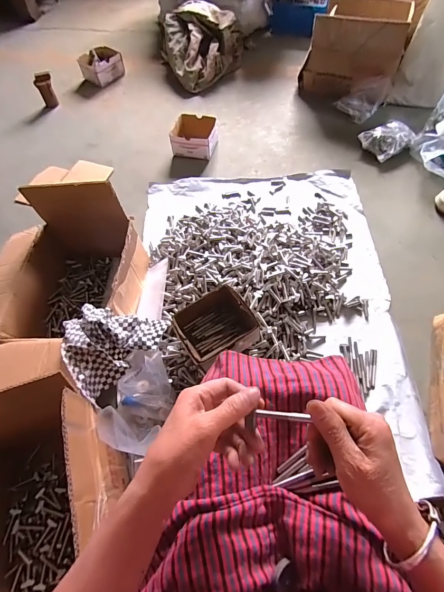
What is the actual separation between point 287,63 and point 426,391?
1.56 metres

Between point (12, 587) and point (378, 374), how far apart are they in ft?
2.77

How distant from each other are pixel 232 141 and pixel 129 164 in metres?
0.41

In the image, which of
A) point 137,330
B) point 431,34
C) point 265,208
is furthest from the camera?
point 431,34

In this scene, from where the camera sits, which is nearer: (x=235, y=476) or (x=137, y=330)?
(x=235, y=476)

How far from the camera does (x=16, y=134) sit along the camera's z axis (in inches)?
51.88

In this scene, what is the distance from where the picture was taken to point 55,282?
0.89 m

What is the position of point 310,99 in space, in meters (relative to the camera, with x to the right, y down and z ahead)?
(0.399, -0.881, 1.420)

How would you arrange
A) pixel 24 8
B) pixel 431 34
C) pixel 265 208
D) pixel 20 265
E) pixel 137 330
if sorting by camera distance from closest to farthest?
1. pixel 137 330
2. pixel 20 265
3. pixel 265 208
4. pixel 431 34
5. pixel 24 8

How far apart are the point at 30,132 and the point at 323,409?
1.58 meters

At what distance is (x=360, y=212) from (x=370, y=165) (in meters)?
0.26

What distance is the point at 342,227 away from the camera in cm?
99.4

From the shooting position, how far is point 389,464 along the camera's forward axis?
10.02 inches

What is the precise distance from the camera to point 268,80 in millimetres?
1485

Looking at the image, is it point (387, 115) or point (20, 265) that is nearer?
point (20, 265)

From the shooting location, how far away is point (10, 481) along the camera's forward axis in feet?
2.07

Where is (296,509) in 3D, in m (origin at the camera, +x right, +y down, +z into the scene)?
(0.082, 0.236, 0.345)

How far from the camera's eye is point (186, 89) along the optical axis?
4.737 ft

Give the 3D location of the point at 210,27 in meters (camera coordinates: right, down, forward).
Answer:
(-0.049, -1.217, 1.437)

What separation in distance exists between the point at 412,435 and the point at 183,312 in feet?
1.88

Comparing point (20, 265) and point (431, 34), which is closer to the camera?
point (20, 265)

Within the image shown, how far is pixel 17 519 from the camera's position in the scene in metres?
0.61

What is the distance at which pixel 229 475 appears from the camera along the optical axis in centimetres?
35.5
